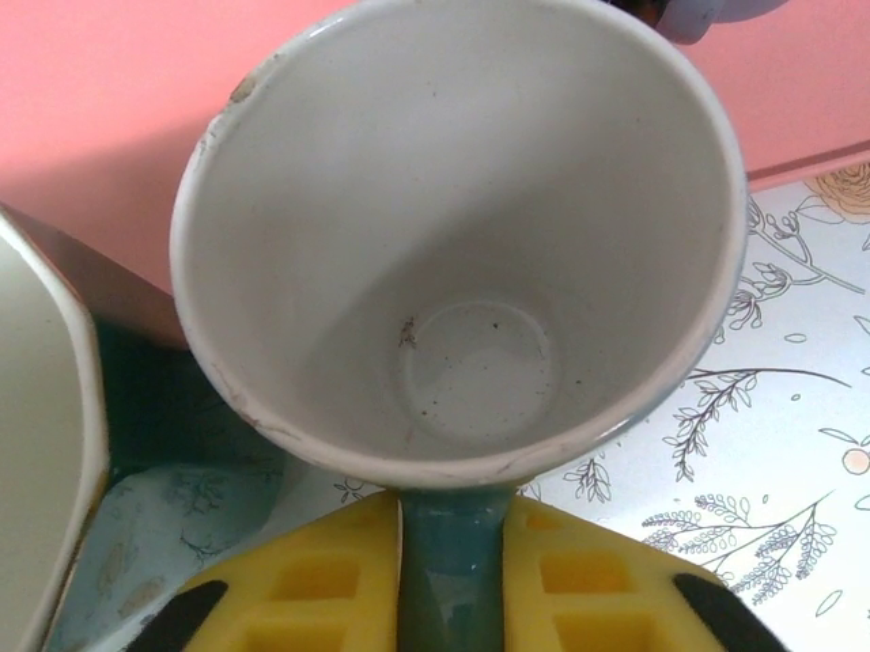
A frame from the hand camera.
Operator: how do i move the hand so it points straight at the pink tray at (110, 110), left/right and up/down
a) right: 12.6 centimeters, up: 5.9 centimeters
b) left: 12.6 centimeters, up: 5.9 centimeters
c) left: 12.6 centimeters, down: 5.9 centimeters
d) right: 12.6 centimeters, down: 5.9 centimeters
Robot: b
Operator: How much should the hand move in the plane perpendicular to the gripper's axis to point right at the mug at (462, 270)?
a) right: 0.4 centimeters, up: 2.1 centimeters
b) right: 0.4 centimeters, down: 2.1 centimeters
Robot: a
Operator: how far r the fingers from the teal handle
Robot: 1.6 centimeters
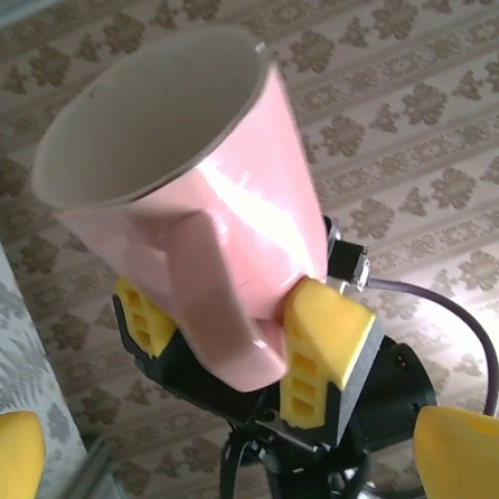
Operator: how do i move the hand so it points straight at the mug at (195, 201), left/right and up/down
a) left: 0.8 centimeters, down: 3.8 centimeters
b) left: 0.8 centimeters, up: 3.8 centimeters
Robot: b
